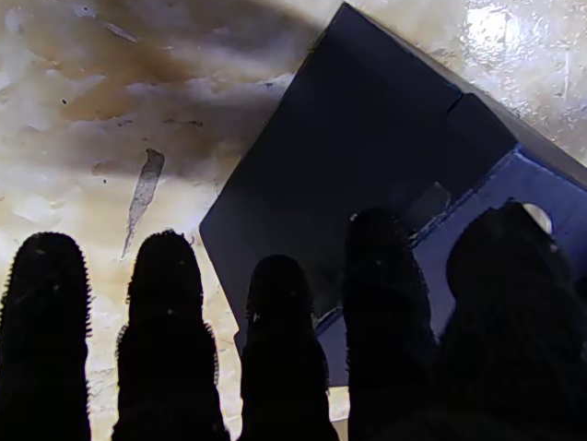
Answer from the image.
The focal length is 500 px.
Seen from the camera, pixel (86, 236) lies at a depth of 23.3 centimeters.
Seen from the camera, pixel (116, 205) lies at a depth of 22.7 centimeters.
Seen from the camera, pixel (126, 229) lies at a depth of 23.9 centimeters.
Seen from the camera, pixel (504, 136) lies at a depth of 13.7 centimeters.
Seen from the camera, pixel (52, 49) lies at a depth of 17.0 centimeters.
Seen from the camera, pixel (496, 45) lies at a depth of 24.9 centimeters.
The Euclidean distance from pixel (126, 229) to pixel (52, 49) measures 9.3 centimeters.
